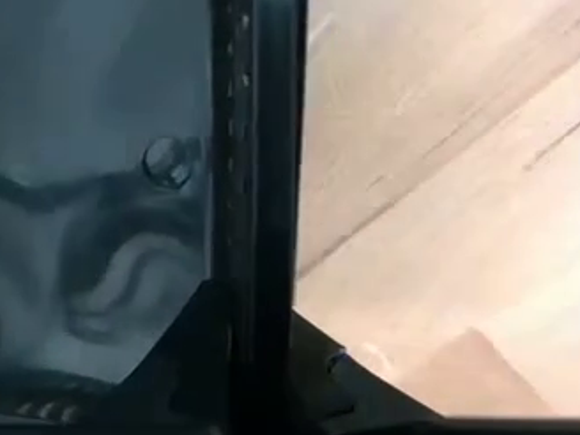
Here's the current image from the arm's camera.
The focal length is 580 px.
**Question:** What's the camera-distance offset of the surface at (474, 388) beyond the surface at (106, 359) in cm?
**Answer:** 2.8 cm

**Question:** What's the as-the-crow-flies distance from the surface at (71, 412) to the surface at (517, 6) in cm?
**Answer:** 17.0 cm

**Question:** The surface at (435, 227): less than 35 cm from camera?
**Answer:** Yes

